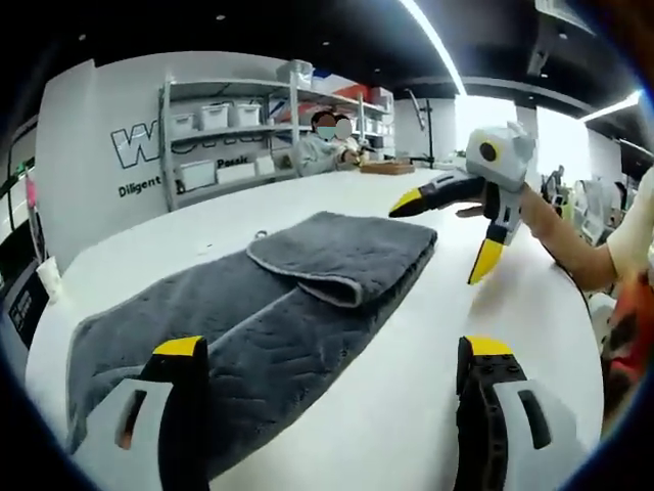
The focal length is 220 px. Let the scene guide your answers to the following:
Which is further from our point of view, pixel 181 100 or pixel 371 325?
pixel 181 100

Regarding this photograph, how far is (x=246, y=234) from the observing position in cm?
39.9

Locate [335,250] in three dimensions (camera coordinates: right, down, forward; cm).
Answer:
(0.7, 0.7, 28.3)

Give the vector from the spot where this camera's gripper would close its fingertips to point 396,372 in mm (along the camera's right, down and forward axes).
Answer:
(49, 40, 4)

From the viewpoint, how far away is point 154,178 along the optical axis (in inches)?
67.50

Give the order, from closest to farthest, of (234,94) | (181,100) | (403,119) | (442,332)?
(442,332), (181,100), (234,94), (403,119)

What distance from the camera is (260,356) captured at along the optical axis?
5.26 inches

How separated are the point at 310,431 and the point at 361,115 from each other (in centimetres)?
382.3

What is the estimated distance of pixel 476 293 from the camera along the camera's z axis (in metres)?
0.20

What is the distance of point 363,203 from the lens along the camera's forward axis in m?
0.58

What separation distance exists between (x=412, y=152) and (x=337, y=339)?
594.7 centimetres

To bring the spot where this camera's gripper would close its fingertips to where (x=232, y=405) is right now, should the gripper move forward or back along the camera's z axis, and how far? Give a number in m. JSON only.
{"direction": "back", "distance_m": 0.032}

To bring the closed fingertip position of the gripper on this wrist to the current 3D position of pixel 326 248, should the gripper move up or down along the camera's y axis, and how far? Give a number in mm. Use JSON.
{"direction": "up", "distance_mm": 46}

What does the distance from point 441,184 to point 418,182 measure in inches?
29.62

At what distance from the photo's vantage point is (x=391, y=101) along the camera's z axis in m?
4.29

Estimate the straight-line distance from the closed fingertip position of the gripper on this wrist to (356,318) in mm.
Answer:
54

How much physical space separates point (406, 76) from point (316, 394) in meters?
5.44

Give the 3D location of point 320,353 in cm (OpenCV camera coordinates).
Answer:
(-0.7, 7.7, 14.0)

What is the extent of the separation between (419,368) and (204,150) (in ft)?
9.18

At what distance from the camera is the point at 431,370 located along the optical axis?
124 millimetres

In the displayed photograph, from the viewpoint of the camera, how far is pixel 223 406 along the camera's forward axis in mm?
90

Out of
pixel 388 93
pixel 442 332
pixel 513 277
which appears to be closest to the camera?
pixel 442 332

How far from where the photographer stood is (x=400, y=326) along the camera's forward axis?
0.561ft

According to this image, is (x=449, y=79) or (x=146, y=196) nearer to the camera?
(x=146, y=196)

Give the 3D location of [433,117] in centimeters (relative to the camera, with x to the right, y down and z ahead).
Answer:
(275.7, -340.9, 458.5)

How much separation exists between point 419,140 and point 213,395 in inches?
237.05

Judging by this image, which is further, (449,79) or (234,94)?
(449,79)
